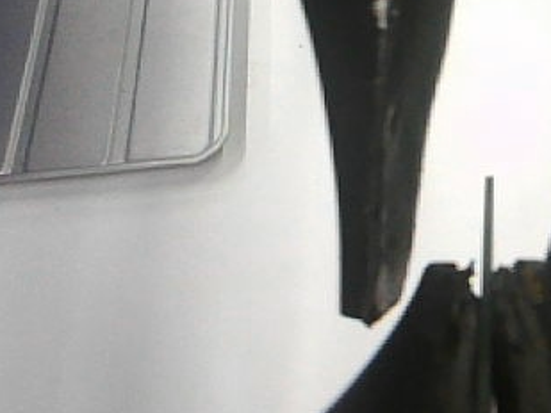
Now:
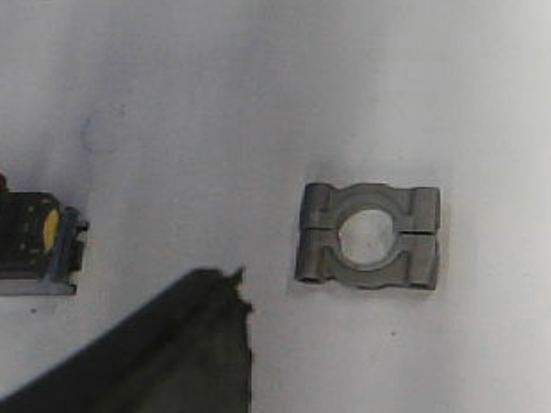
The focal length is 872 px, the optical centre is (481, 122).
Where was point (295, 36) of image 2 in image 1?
out of view
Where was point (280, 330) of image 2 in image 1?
out of view
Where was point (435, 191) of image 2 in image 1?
out of view
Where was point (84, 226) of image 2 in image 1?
out of view
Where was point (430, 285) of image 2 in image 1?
out of view
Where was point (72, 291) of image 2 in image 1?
out of view
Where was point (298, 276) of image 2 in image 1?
out of view
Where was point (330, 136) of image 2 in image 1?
out of view
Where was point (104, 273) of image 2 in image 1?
out of view
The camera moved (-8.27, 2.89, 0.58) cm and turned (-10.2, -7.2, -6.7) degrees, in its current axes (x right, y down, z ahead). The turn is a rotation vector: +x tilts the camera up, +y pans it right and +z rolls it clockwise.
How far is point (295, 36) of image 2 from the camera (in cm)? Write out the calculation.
Match in image 1: out of view, so can't triangulate
Depth by eye ≈ 38.1 cm
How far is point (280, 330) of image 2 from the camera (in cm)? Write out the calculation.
Match in image 1: out of view, so can't triangulate
Depth by eye ≈ 32.8 cm
